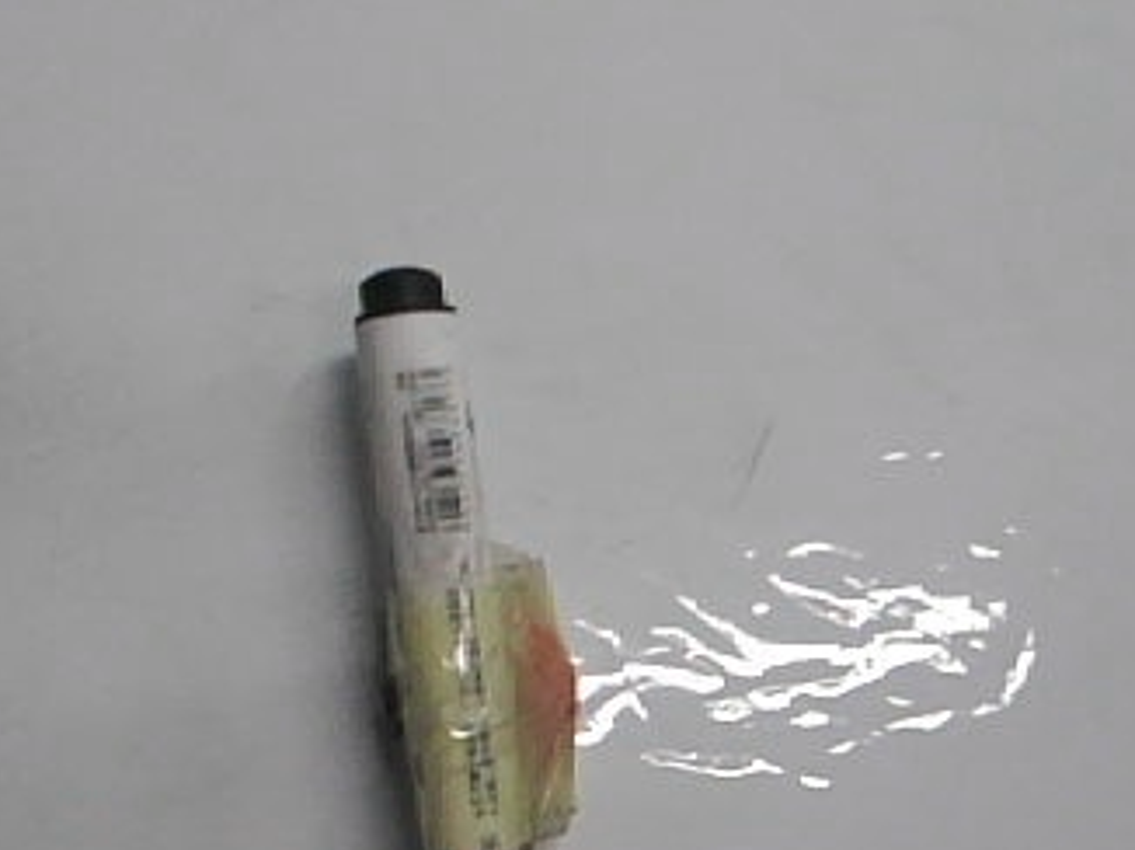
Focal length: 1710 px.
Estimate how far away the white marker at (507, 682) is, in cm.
28.0
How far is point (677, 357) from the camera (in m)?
0.29
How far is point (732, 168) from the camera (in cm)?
29.0
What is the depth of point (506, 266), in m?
0.28
